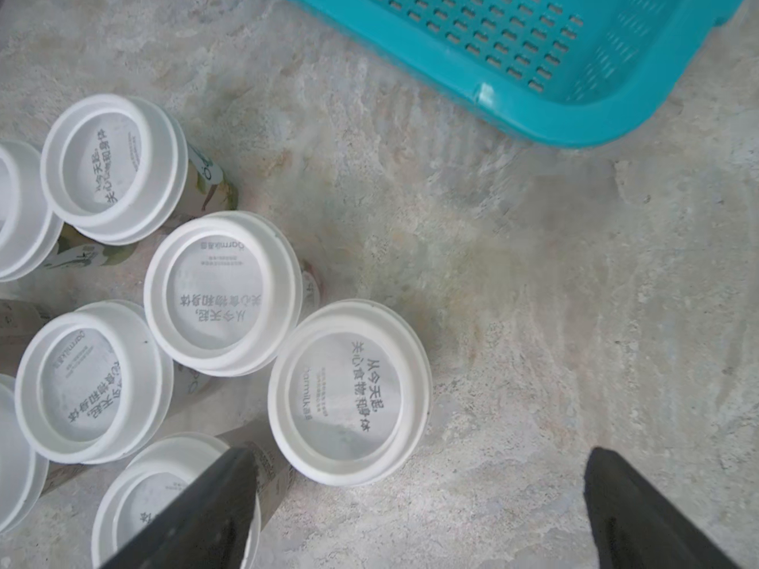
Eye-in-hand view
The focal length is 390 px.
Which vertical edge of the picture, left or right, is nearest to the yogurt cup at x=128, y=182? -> Left
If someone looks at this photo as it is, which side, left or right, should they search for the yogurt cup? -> Left
